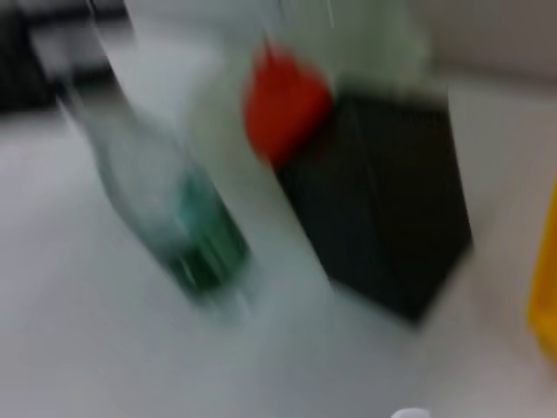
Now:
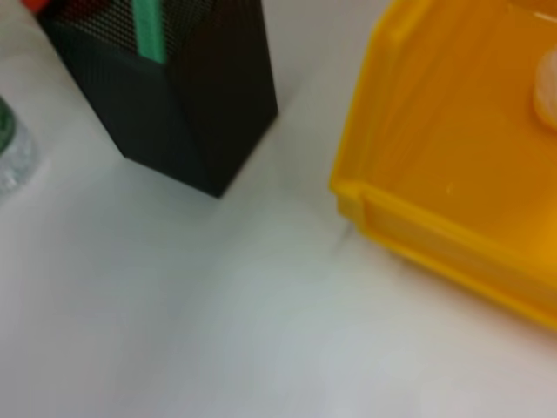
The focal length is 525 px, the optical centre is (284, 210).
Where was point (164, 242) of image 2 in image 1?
[361, 358]
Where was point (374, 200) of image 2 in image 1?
out of view
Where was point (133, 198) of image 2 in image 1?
[335, 315]
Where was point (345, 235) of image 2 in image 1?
[544, 370]
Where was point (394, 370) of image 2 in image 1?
out of view
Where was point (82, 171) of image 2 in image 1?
[294, 289]
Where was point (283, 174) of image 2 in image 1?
[476, 303]
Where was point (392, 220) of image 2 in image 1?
out of view
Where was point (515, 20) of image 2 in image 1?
out of view
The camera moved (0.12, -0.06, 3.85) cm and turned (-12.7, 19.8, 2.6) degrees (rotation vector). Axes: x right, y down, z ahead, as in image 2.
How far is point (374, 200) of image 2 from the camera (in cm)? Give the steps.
In image 1: out of view, so can't triangulate
Depth ≈ 21.9 cm
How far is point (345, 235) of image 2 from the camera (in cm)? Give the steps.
In image 1: (544, 370)
Lens distortion: small
With the camera's turn undone = (544, 370) rotated by (12.7, -19.8, -2.6) degrees = (342, 232)
Parallax in x = 342 − 345 = -3 px, too small to triangulate
Depth ≈ 28.2 cm
